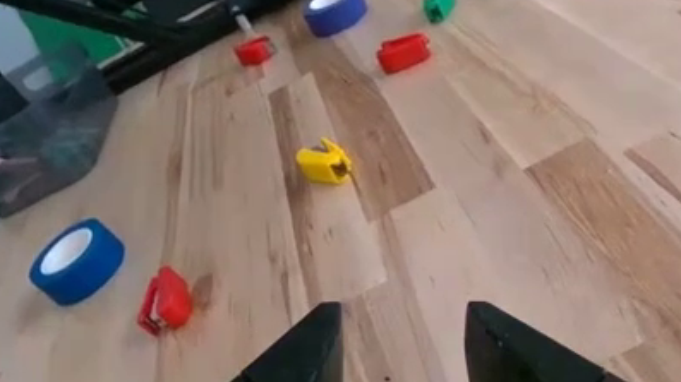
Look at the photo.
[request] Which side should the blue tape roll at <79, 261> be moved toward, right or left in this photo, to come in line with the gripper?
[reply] right
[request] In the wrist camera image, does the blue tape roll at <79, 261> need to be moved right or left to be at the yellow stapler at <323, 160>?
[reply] right
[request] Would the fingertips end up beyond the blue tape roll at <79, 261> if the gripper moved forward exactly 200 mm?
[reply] no
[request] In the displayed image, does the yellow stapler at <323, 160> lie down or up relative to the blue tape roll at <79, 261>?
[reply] up
